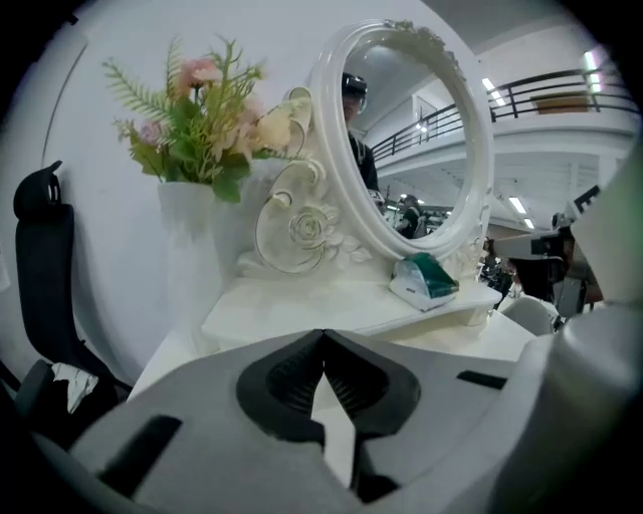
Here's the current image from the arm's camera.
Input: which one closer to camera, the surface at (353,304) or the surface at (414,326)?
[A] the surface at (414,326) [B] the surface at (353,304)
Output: B
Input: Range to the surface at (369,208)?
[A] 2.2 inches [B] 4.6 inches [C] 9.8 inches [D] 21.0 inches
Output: C
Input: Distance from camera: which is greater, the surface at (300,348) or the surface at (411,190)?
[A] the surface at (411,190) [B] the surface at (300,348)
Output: A
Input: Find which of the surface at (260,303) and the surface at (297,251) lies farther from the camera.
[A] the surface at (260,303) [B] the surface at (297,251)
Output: B
